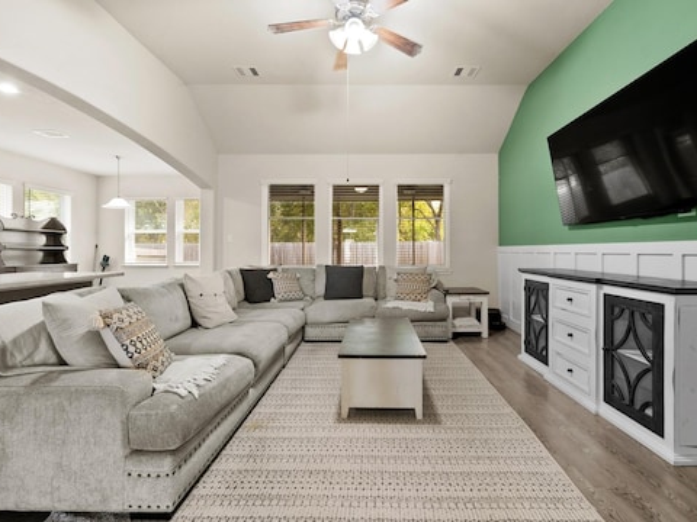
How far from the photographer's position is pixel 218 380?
2096 millimetres

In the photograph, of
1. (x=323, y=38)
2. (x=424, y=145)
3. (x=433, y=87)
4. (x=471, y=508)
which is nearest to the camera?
(x=471, y=508)

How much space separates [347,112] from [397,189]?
5.00 ft

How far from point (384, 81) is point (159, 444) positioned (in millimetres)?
4768

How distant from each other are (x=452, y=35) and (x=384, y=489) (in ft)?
13.3

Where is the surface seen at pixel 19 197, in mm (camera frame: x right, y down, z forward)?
(-5630, -1092, 6948)

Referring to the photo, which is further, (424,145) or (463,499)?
(424,145)

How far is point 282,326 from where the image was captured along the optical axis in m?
3.56

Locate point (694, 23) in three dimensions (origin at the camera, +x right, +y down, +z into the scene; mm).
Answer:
(2233, -1528, 2292)

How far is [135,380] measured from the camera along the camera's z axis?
178 cm

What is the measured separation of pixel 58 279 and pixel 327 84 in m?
3.75

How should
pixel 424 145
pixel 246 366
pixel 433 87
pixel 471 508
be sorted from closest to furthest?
pixel 471 508 < pixel 246 366 < pixel 433 87 < pixel 424 145

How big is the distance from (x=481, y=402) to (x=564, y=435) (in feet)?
2.02

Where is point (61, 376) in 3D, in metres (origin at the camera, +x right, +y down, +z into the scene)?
(-1.25, 0.51, 1.75)

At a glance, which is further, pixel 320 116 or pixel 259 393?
pixel 320 116

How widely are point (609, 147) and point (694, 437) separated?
6.76 ft

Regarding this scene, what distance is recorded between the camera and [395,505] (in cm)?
166

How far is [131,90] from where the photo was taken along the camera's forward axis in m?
4.04

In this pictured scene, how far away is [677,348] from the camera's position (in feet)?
6.15

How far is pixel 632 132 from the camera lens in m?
2.53

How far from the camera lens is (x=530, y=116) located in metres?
4.83

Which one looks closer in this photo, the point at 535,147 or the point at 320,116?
the point at 535,147

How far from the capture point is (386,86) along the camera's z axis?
515 cm
